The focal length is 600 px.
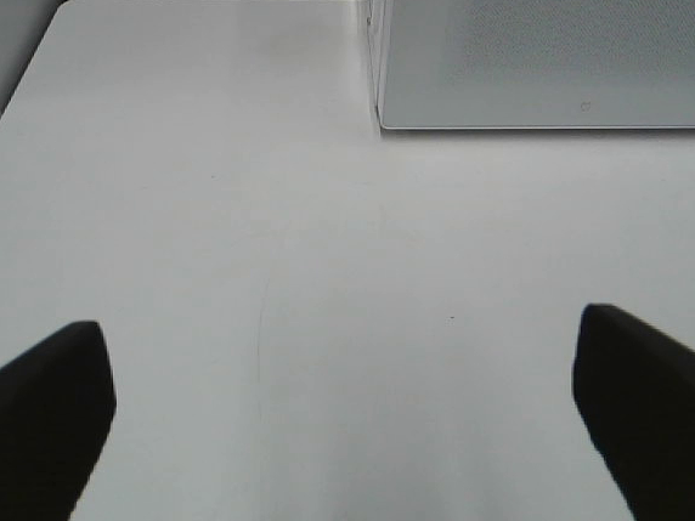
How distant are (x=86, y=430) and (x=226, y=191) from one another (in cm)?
39.3

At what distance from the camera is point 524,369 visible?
1.306ft

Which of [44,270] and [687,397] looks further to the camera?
[44,270]

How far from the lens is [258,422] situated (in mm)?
372

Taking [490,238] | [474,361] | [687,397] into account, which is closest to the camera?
[687,397]

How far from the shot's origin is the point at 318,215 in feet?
1.568

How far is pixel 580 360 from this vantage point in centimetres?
12.3

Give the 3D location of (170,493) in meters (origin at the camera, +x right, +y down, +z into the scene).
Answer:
(-0.099, 0.131, 0.346)

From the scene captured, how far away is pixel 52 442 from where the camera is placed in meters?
0.101

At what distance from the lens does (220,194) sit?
0.488 metres

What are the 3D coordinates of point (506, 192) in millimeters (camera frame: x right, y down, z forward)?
(132, -57, 497)

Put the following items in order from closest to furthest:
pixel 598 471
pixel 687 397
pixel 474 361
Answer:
pixel 687 397 < pixel 598 471 < pixel 474 361

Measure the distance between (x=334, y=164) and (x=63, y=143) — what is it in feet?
0.779

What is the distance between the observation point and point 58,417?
0.102 meters

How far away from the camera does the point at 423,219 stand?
0.477 m

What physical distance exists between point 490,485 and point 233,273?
0.221 m

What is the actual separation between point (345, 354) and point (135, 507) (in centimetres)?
15.0

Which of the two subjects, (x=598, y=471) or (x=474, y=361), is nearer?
(x=598, y=471)

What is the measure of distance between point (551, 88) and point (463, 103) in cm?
7.2

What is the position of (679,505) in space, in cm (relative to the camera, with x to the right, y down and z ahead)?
(5.0, 3.7, 9.3)

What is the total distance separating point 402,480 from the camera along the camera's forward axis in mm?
353

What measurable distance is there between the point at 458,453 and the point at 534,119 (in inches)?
11.91
